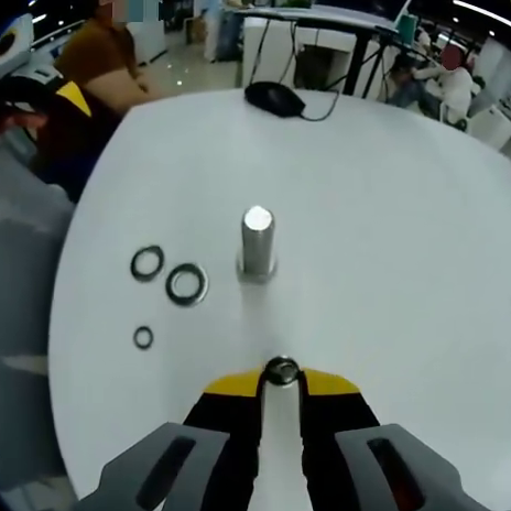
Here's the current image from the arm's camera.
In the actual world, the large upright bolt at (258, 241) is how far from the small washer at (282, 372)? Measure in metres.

0.079 m

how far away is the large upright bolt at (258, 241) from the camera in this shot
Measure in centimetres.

13.8 cm

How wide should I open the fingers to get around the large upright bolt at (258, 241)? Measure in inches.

0.8 in

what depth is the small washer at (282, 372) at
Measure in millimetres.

126 mm

